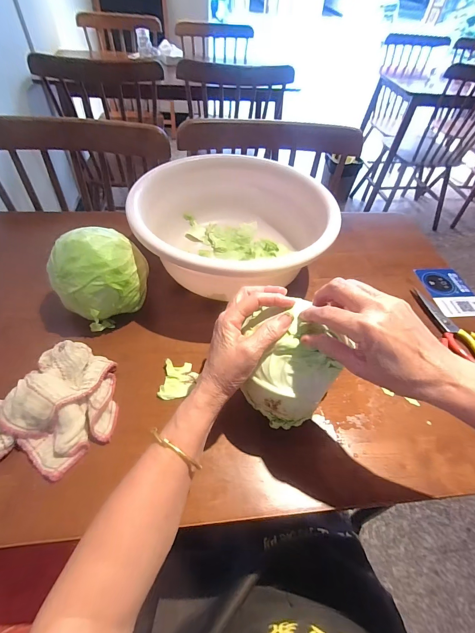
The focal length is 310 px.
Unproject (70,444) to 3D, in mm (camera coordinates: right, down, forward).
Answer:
(-190, 146, 350)

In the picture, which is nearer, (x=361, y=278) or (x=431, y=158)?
(x=361, y=278)

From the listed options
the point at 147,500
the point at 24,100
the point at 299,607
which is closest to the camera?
the point at 147,500

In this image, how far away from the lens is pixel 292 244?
647 mm

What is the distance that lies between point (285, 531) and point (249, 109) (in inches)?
54.51

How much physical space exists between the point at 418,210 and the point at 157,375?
2675mm

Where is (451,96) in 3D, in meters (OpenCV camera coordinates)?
(1.121, -1.152, 1.610)

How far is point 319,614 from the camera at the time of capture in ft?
1.243

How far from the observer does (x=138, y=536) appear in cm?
26.9

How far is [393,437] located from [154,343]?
0.348 metres

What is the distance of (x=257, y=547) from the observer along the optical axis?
506 millimetres

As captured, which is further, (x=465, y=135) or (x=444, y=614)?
(x=465, y=135)

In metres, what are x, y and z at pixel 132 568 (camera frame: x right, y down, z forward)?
(-0.089, 0.213, 0.259)

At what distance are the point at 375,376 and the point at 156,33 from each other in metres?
2.262

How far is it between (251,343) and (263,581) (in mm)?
431

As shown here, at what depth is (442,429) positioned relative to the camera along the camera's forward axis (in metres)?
0.406

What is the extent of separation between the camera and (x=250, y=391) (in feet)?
1.163

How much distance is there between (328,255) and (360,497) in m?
0.434

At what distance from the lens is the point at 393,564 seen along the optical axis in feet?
2.948

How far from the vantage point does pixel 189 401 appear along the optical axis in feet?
1.019

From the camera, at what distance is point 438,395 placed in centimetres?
25.1

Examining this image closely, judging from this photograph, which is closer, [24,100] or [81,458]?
[81,458]

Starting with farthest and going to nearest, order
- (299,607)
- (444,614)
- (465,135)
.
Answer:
(465,135), (444,614), (299,607)
